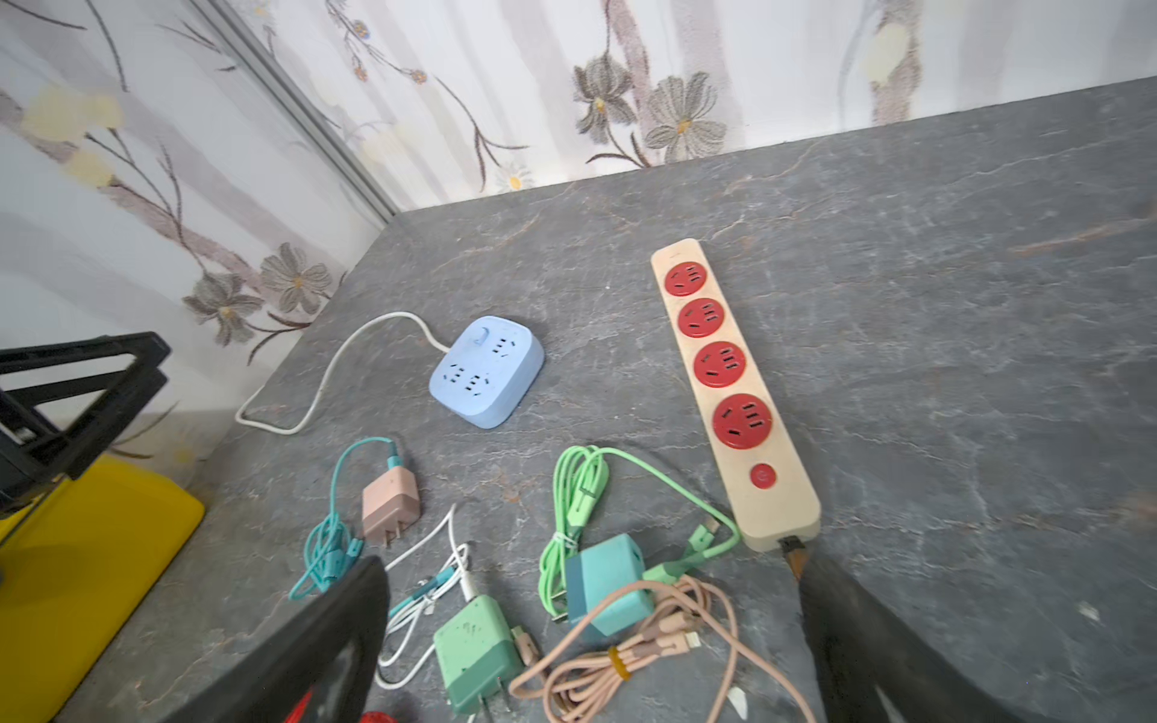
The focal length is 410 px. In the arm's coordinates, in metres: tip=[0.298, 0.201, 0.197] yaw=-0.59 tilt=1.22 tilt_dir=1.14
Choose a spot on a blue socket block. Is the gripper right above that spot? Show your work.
Blue socket block: pixel (488, 370)
Going straight down, the gripper lands at: (723, 671)
Gap right in the image ≈ -0.169 m
Gap up in the image ≈ 0.222 m
Image right, in the arm's axes = (cos(yaw), sin(yaw)) = (cos(-0.59), sin(-0.59)) = (0.831, -0.556)
Image up, in the arm's axes = (-sin(yaw), cos(yaw)) = (0.556, 0.831)
Move = gap right × image right + gap up × image up = -0.169 × (0.831, -0.556) + 0.222 × (0.556, 0.831) = (-0.017, 0.278) m
New position = tip + move = (0.298, 0.201) + (-0.017, 0.278) = (0.281, 0.479) m
Length of the move = √((-0.017)² + 0.278²) = 0.279 m
Lined up (within 0.02 m)? 0.279 ≥ 0.02, so no
